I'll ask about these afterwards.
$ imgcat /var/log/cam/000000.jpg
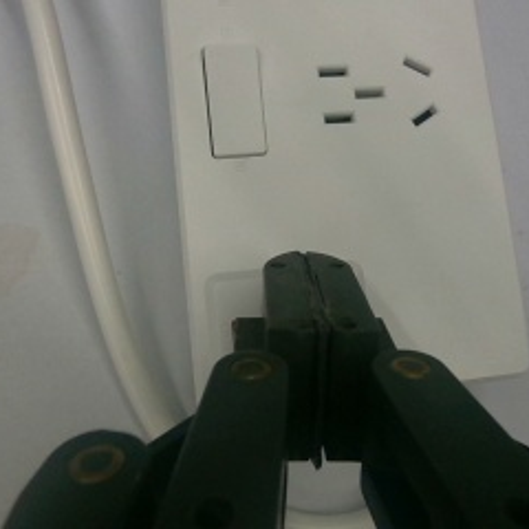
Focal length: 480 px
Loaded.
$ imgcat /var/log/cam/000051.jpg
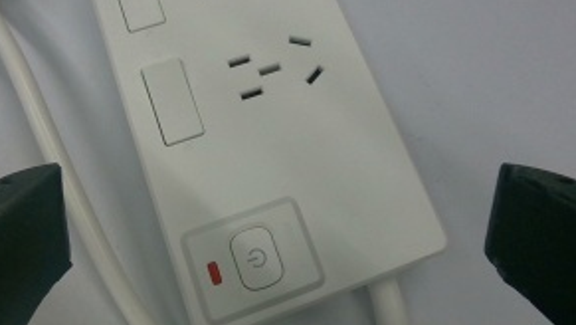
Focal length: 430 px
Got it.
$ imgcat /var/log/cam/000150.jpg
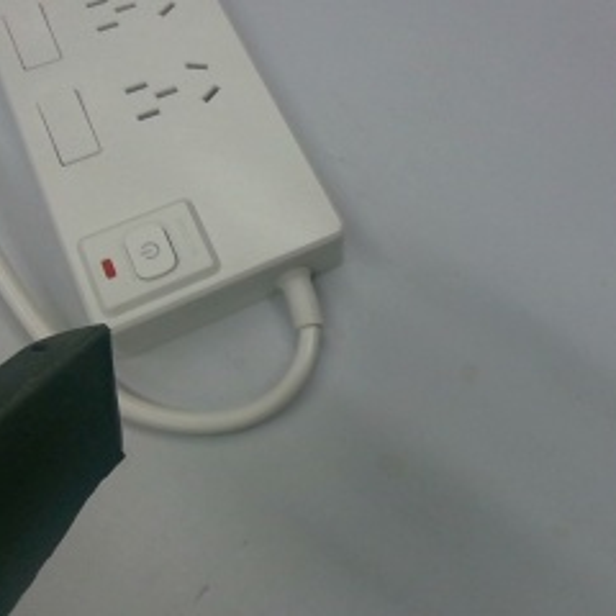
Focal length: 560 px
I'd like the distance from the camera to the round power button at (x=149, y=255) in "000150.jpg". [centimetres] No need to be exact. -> 17 centimeters
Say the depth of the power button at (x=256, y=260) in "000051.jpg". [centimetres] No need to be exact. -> 13 centimeters
